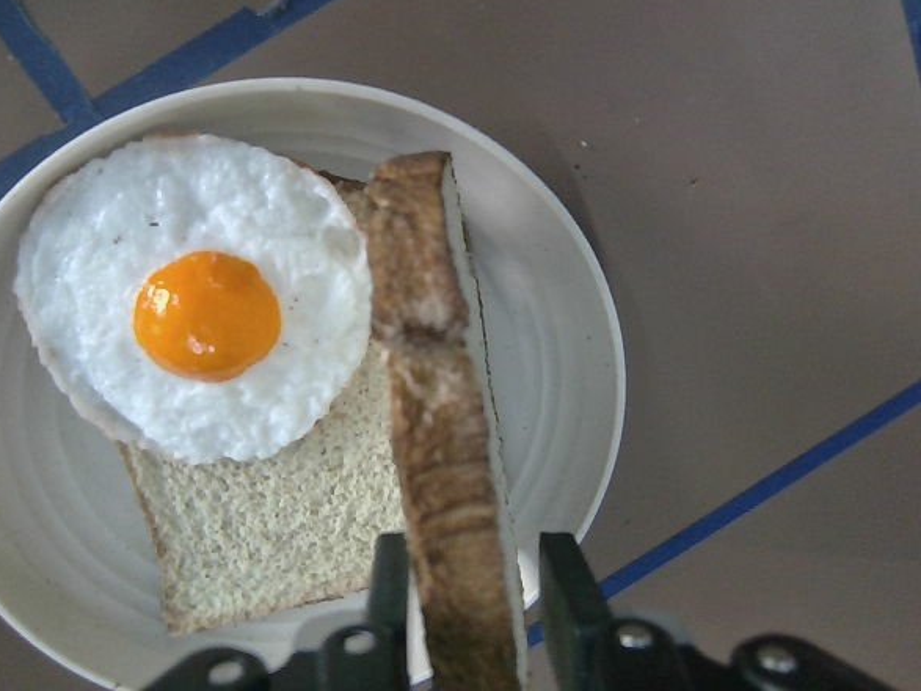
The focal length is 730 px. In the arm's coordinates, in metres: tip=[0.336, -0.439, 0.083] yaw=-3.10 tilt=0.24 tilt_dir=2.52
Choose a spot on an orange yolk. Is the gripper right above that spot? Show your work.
Orange yolk: at (207, 310)
Spot straight below the gripper: (475, 577)
Error right in the picture ~ -0.055 m
Error up in the picture ~ 0.052 m
Picture right, in the arm's axes = (cos(yaw), sin(yaw)) = (cos(-3.10), sin(-3.10)) = (-0.999, -0.042)
Picture up, in the arm's axes = (-sin(yaw), cos(yaw)) = (0.042, -0.999)
Move = error right * picture right + error up * picture up = -0.055 * (-0.999, -0.042) + 0.052 * (0.042, -0.999) = (0.057, -0.050) m
Goal = tip + move = (0.336, -0.439) + (0.057, -0.050) = (0.393, -0.489) m
Length of the move = sqrt(0.057**2 + (-0.050)**2) = 0.076 m
Lined up (within 0.02 m)? 0.076 >= 0.02, so no
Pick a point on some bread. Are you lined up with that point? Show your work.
Bread: at (444, 443)
Spot straight below the gripper: (475, 577)
Error right in the picture ~ -0.012 m
Error up in the picture ~ 0.047 m
Picture right, in the arm's axes = (cos(yaw), sin(yaw)) = (cos(-3.10), sin(-3.10)) = (-0.999, -0.042)
Picture up, in the arm's axes = (-sin(yaw), cos(yaw)) = (0.042, -0.999)
Move = error right * picture right + error up * picture up = -0.012 * (-0.999, -0.042) + 0.047 * (0.042, -0.999) = (0.014, -0.046) m
Goal = tip + move = (0.336, -0.439) + (0.014, -0.046) = (0.350, -0.485) m
Length of the move = sqrt(0.014**2 + (-0.046)**2) = 0.048 m
Lined up (within 0.02 m)? 0.048 >= 0.02, so no
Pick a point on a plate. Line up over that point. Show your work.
Plate: at (30, 490)
Spot straight below the gripper: (475, 577)
Error right in the picture ~ -0.113 m
Error up in the picture ~ -0.004 m
Picture right, in the arm's axes = (cos(yaw), sin(yaw)) = (cos(-3.10), sin(-3.10)) = (-0.999, -0.042)
Picture up, in the arm's axes = (-sin(yaw), cos(yaw)) = (0.042, -0.999)
Move = error right * picture right + error up * picture up = -0.113 * (-0.999, -0.042) + (-0.004) * (0.042, -0.999) = (0.113, 0.009) m
Goal = tip + move = (0.336, -0.439) + (0.113, 0.009) = (0.449, -0.430) m
Length of the move = sqrt(0.113**2 + 0.009**2) = 0.113 m
Lined up before the move (within 0.02 m)? 0.113 >= 0.02, so no
